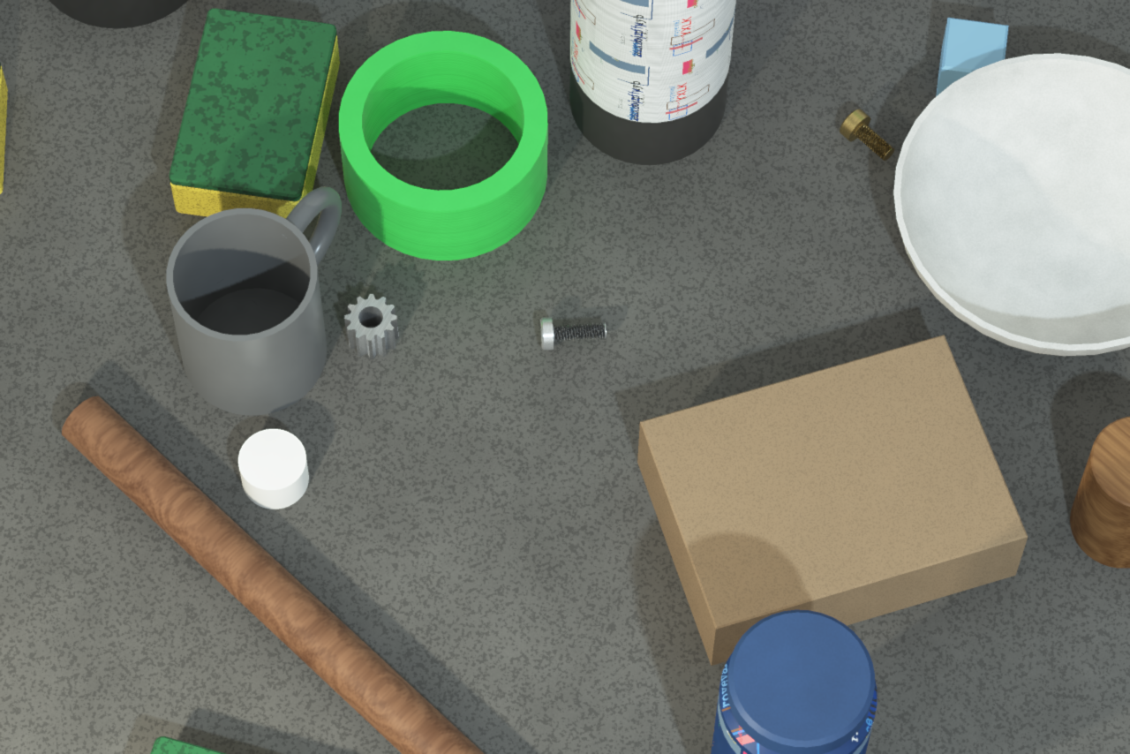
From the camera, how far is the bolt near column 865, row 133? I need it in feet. Around 5.3 feet
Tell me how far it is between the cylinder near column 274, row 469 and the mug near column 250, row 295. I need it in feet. Around 0.3 feet
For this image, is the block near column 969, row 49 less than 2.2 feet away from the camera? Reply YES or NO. NO
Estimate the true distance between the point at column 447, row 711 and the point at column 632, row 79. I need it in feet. Around 1.0 feet
